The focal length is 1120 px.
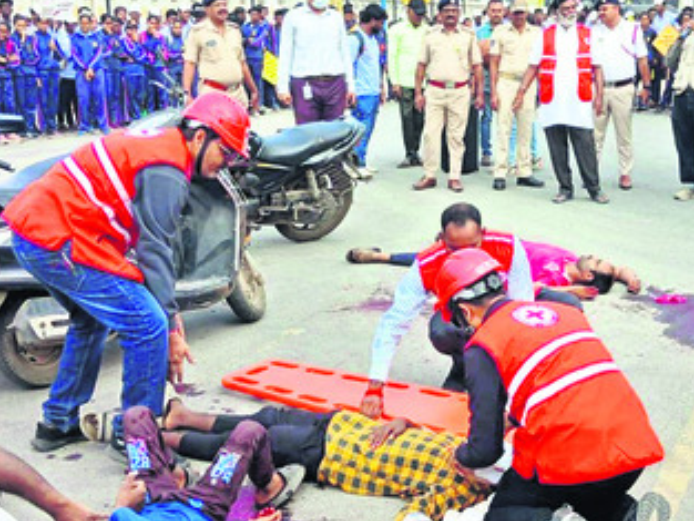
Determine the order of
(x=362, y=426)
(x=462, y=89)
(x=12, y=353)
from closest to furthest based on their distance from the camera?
(x=362, y=426)
(x=12, y=353)
(x=462, y=89)

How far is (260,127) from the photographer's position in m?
18.4

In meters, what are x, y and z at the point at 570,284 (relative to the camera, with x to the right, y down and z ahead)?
(1.17, 0.13, 5.75)

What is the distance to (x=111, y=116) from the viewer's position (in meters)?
19.6

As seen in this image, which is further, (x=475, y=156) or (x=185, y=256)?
(x=475, y=156)

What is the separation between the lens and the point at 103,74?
61.6 ft

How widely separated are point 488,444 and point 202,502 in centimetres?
109

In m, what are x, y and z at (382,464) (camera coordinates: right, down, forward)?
(0.14, 0.80, 4.37)

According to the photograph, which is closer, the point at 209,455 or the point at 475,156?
the point at 209,455

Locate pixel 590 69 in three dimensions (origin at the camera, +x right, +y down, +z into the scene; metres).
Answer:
(2.32, -1.82, 10.52)

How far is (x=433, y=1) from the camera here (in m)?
26.7

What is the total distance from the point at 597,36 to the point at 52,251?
740cm

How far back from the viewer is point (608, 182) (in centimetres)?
1184

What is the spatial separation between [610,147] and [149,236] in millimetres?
11170

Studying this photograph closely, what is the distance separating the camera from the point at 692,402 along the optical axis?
17.3ft

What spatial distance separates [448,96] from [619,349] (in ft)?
18.4

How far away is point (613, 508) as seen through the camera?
12.3 feet

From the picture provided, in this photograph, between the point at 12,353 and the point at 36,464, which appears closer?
the point at 36,464

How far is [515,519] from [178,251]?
3.07 m

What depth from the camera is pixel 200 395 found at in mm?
5687

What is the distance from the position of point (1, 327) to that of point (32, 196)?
1.43 m

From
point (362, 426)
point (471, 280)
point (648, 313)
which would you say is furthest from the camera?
point (648, 313)

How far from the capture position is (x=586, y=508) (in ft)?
12.4
